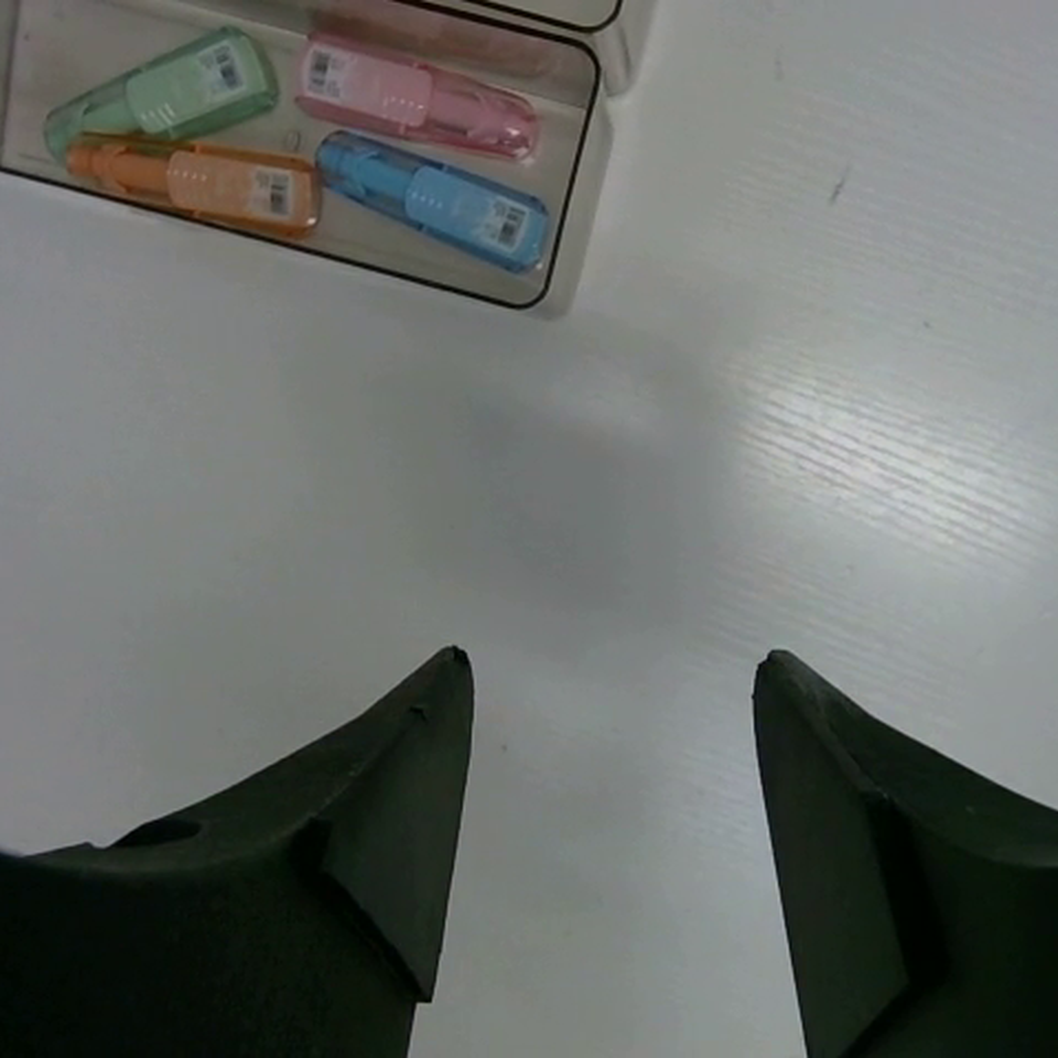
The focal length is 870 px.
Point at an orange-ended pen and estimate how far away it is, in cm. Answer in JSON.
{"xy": [263, 192], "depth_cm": 30.1}
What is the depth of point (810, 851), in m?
0.106
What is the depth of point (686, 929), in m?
0.360
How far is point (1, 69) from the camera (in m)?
0.315
